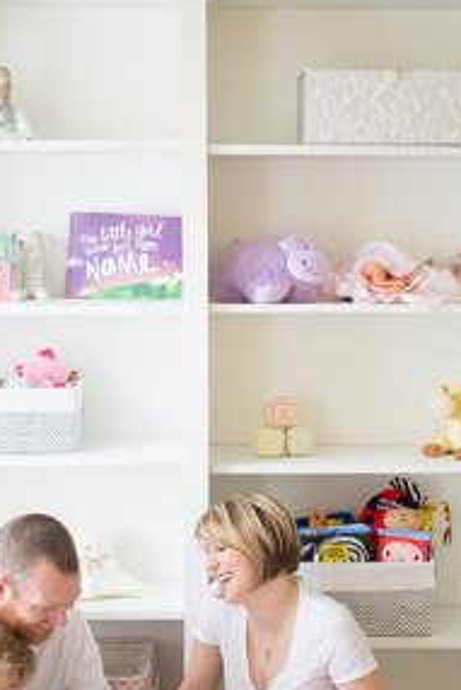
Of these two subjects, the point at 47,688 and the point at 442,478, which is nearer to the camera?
the point at 47,688

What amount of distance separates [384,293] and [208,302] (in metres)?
0.43

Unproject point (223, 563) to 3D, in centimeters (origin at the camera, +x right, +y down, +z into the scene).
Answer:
(-2, 47, 289)

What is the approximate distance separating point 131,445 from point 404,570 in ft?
2.47

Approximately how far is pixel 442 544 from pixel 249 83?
130 centimetres

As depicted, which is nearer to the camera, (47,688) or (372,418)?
(47,688)

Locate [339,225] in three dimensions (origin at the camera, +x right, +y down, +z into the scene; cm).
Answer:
(28, -31, 351)

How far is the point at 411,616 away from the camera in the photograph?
10.8 feet

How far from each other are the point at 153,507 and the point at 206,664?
58cm

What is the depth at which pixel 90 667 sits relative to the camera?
3000 mm

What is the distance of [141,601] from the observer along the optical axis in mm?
3328

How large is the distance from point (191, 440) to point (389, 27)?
1.18 m

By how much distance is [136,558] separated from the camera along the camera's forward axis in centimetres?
358

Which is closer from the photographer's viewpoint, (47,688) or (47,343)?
(47,688)

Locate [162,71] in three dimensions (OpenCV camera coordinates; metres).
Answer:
(-0.17, -0.70, 3.46)

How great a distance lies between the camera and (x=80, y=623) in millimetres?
3034

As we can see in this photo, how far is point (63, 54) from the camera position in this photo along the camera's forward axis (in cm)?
346

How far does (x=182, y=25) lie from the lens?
10.3 ft

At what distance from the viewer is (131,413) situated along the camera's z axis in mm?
3555

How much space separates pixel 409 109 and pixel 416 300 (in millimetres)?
453

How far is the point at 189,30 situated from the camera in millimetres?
3148
